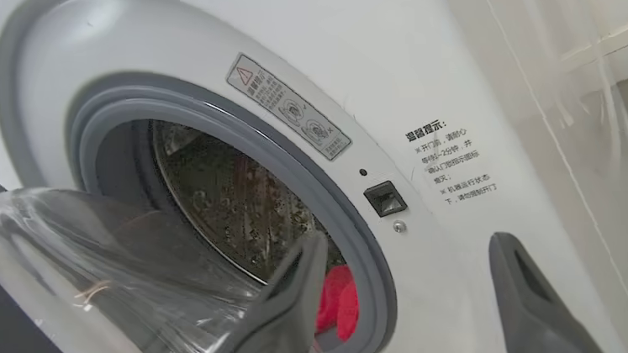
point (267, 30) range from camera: 21.9 centimetres
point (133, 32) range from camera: 29.8 centimetres
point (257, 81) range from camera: 26.6 centimetres
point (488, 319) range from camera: 24.8 centimetres
